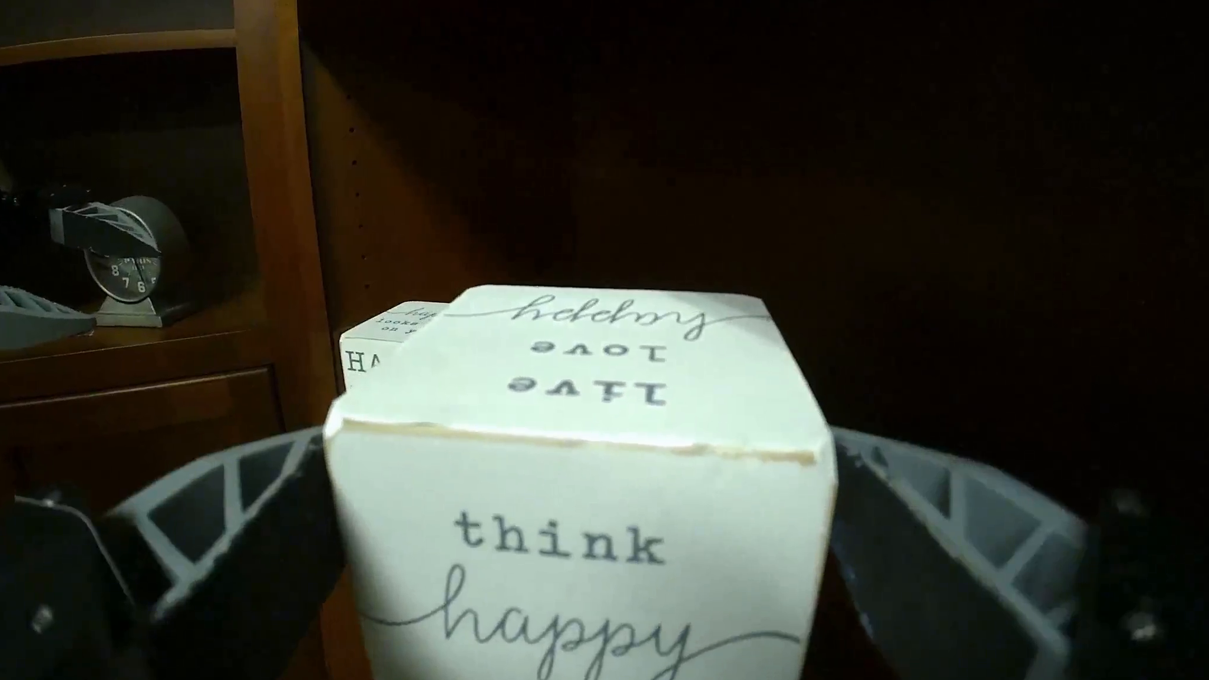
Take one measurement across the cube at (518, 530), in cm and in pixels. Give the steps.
Physical span: about 6.8 cm
Edge pixels: (340, 523), (827, 544)
Span in pixels = sqrt((827 - 340)^2 + (544 - 523)^2) = 487 px
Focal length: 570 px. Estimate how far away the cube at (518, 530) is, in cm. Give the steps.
Distance = focal length * physical span / span in pixels = 570 * 6.8 / 487 = 8.0 cm
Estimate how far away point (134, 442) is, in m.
0.537
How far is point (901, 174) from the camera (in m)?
0.288
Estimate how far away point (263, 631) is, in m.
0.064
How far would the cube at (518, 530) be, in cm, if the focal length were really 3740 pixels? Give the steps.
Distance = focal length * physical span / span in pixels = 3740 * 6.8 / 487 = 52.2 cm
